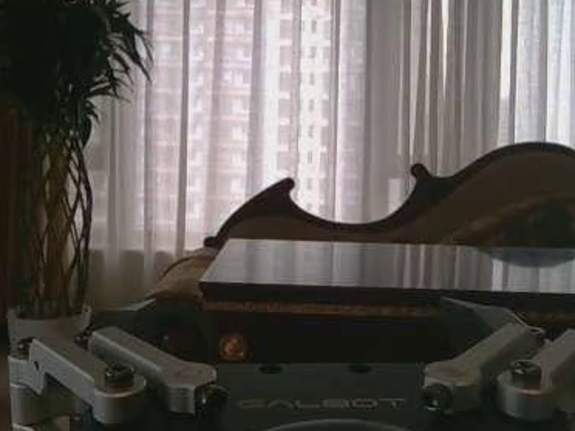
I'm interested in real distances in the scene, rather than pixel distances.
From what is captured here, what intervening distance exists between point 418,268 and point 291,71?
2.18 m

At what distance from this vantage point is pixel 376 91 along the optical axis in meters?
3.09

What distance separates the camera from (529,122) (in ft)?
10.31

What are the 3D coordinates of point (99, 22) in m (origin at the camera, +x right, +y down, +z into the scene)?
(-0.688, -0.707, 2.161)

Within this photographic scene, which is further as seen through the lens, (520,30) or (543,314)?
(520,30)

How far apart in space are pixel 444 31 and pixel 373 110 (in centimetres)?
54.5

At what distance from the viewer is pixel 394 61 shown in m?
3.08

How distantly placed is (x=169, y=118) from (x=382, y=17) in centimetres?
120.3

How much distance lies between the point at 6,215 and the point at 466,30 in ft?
8.13

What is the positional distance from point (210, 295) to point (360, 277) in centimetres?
23.6

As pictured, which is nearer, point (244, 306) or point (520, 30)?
point (244, 306)

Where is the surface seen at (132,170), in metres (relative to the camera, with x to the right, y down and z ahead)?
(-0.804, -0.234, 3.116)

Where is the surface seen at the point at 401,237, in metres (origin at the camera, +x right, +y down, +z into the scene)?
(0.454, 0.083, 2.487)

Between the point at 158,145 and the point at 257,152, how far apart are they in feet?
1.66

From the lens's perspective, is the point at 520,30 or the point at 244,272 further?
the point at 520,30

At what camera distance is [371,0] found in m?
3.05

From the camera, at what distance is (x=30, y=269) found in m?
2.42

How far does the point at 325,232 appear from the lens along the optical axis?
252.1cm

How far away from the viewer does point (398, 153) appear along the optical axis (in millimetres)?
3130

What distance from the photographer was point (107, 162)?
10.206 ft

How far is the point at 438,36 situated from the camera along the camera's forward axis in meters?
3.08
